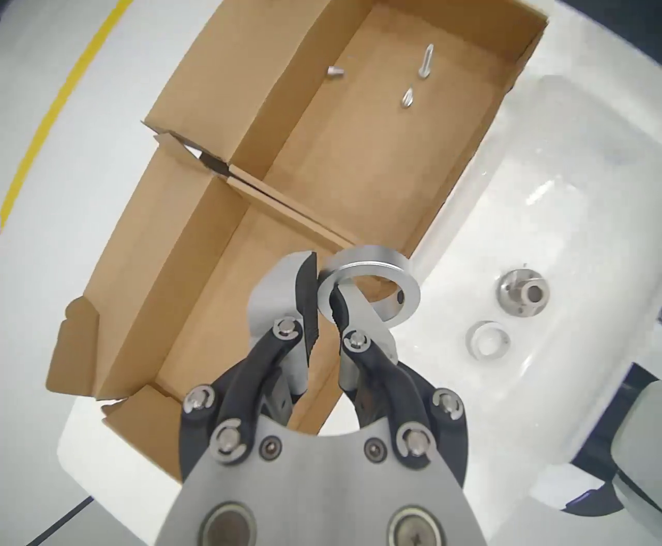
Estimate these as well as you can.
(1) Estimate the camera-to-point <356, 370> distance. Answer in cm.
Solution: Around 8.3 cm.
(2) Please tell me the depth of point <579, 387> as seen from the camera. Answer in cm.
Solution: It's roughly 27.1 cm from the lens.
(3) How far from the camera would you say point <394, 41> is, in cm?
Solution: Looks like 30.4 cm.
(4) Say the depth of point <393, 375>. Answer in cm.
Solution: Point <393, 375> sits about 7.6 cm away.
